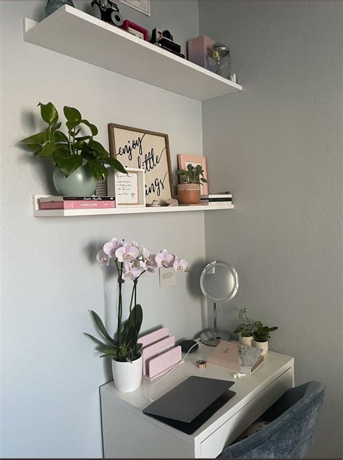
Q: What would you say the width of the white ceramic planter at (127, 374) is in metres? Just the number.
A: 0.12
Q: how long is the mint green ceramic vase at (74, 182)
Report lengths in metres. Just the number.
A: 0.16
Q: Please tell me the depth of the mint green ceramic vase at (74, 182) as seen from the camera. Report lengths in metres. Just the number.
A: 1.75
Q: What's the depth of the black laptop at (191, 403) in this frame in metres? Just the number.
A: 1.85
